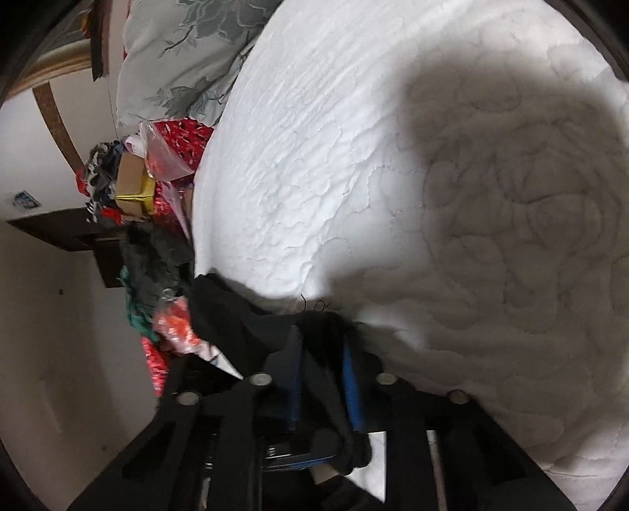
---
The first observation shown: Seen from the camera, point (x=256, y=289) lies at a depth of 19.5 cm.
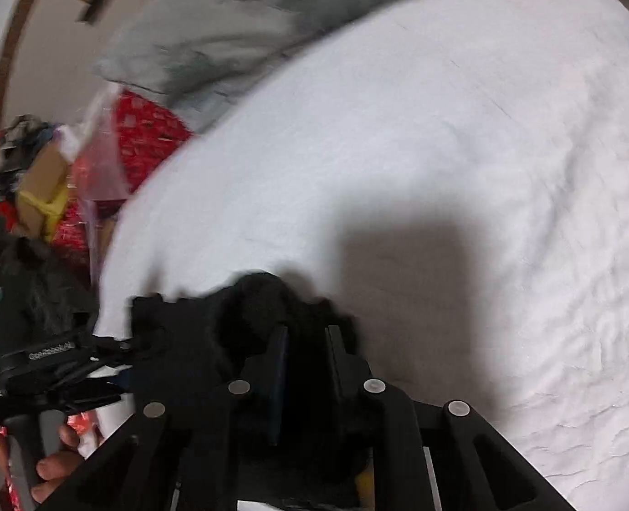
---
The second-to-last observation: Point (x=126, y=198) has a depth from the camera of 80.3 cm.
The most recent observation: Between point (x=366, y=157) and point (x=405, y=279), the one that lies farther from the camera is point (x=366, y=157).
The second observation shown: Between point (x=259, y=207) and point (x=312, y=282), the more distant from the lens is point (x=259, y=207).
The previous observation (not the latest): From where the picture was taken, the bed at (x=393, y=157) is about 7.4 cm away.
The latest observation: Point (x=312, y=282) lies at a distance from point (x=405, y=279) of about 5.7 cm.
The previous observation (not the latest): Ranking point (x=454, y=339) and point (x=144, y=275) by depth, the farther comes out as point (x=144, y=275).
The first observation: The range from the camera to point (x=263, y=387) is 6.8 cm.
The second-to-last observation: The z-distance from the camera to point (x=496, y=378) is 4.9 cm.
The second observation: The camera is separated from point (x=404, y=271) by 13.5 cm.
